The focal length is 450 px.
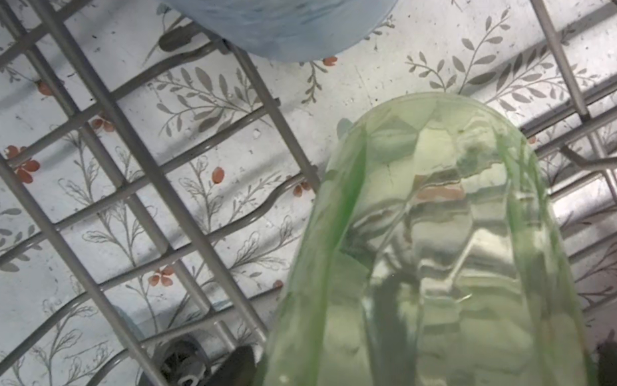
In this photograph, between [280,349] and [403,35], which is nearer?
[280,349]

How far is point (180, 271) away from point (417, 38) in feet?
0.521

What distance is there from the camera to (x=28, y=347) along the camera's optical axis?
28.2 cm

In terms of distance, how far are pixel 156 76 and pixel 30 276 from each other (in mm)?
117

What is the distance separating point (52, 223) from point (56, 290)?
0.110 ft

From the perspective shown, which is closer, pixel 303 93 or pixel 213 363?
pixel 303 93

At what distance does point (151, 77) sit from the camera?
22.3 centimetres

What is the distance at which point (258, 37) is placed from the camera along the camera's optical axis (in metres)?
0.128

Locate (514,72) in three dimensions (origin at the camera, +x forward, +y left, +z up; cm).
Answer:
(18.7, -9.4, 5.1)

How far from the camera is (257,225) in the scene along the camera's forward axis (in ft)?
0.781

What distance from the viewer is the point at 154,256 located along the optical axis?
0.835 feet

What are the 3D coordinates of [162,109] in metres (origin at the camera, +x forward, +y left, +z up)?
(0.227, 0.065, 0.038)

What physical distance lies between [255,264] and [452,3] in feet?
0.502

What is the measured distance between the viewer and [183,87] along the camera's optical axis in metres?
0.222

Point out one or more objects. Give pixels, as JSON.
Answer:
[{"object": "clear green cup", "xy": [428, 213]}]

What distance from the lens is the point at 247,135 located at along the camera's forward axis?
224 mm

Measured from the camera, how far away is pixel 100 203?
0.680ft

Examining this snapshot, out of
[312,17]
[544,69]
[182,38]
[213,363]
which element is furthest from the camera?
[213,363]
